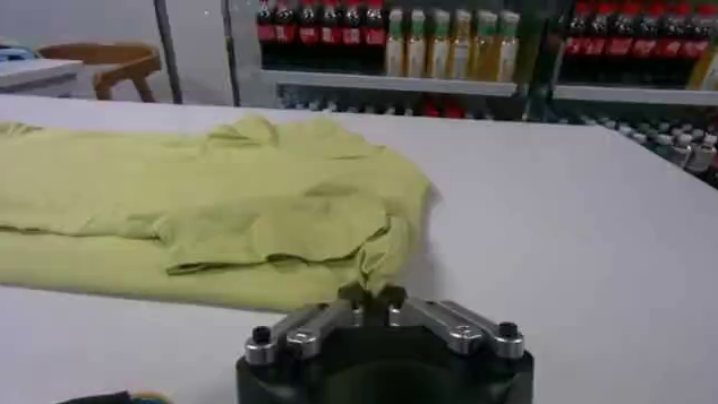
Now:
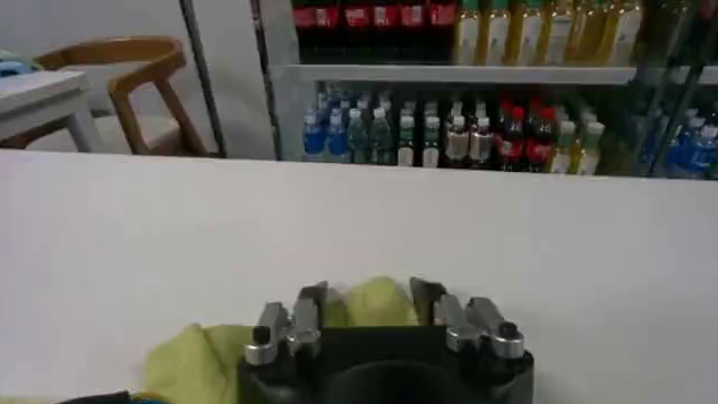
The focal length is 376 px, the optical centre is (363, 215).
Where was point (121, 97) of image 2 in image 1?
[105, 89]
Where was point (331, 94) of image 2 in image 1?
[288, 100]
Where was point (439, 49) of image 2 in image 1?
[373, 63]
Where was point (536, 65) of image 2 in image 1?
[445, 78]
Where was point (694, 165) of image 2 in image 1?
hidden
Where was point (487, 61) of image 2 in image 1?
[409, 74]
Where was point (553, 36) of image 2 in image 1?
[456, 57]
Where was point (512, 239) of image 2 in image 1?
[367, 135]
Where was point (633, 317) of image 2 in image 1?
[409, 156]
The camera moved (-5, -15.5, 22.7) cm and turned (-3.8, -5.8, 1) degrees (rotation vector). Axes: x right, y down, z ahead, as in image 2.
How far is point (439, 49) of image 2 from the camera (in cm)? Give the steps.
In image 1: (373, 63)
Lens distortion: small
Without the rotation = (373, 63) rotated by (3.8, 5.8, -1) degrees = (409, 31)
Disparity in x = 409 - 439 = -30 px
Pixels from centre = 409 - 363 = 46 px
Depth = (focal length * move right - pixels from centre * move ahead) / disparity = (376 * (-5) - 46 * 22.7) / (-30) = (-1880 - 1044.2) / (-30) = -2924.2 / (-30) = 97.5 cm
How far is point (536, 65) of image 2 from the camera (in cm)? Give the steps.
In image 1: (445, 78)
Lens distortion: small
Without the rotation = (445, 78) rotated by (3.8, 5.8, -1) degrees = (486, 43)
Disparity in x = 486 - 536 = -50 px
Pixels from centre = 486 - 363 = 123 px
Depth = (focal length * move right - pixels from centre * move ahead) / disparity = (376 * (-5) - 123 * 22.7) / (-50) = (-1880 - 2792.1) / (-50) = -4672.1 / (-50) = 93.4 cm
